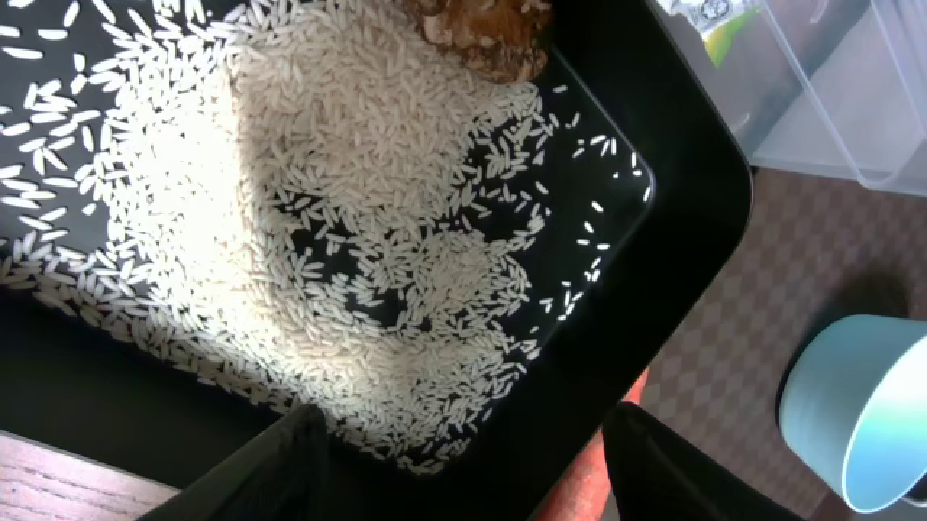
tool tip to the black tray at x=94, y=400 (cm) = 10.1
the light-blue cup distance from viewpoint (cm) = 24.5
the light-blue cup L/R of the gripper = right
